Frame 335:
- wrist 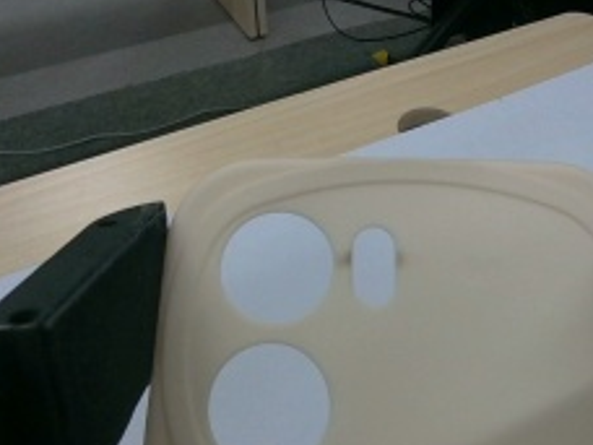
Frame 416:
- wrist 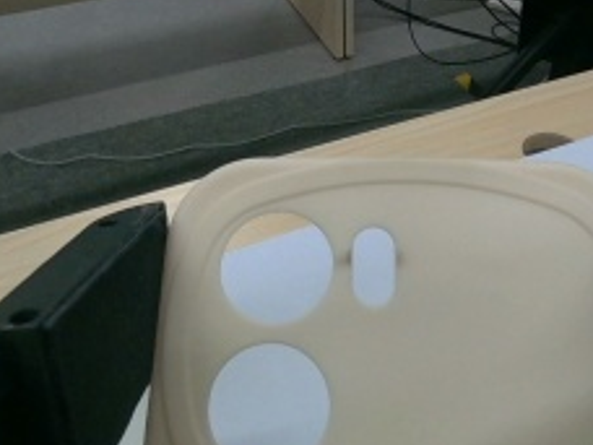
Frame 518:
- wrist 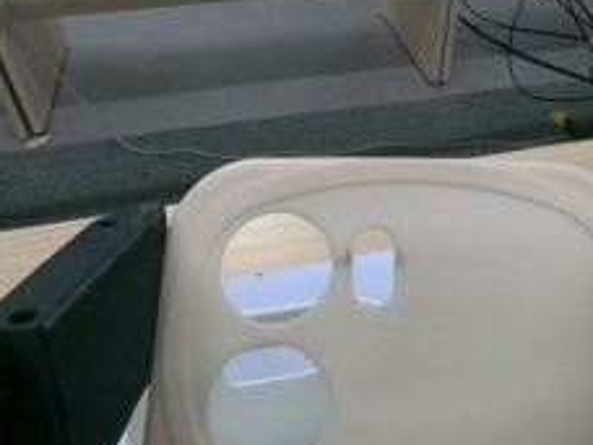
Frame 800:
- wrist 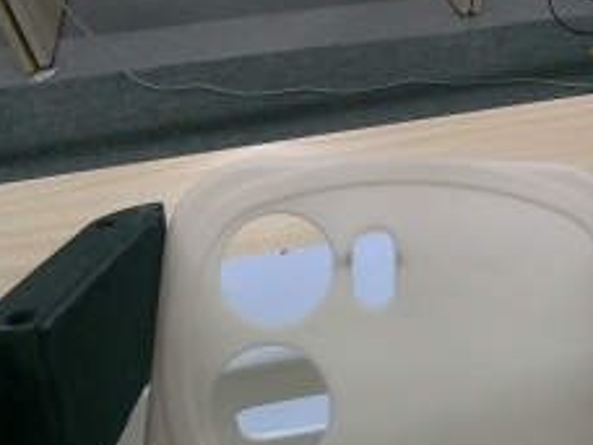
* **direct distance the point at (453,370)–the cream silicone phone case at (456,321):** 0.8 centimeters
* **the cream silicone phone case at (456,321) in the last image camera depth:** 8.7 centimeters
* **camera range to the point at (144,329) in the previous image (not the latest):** 8.8 centimeters
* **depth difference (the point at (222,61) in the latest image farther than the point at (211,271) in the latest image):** 144.7 centimeters
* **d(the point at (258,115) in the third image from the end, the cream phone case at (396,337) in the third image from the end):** 155.1 centimeters
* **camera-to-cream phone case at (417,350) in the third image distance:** 8.8 centimeters
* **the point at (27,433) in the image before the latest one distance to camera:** 6.9 centimeters
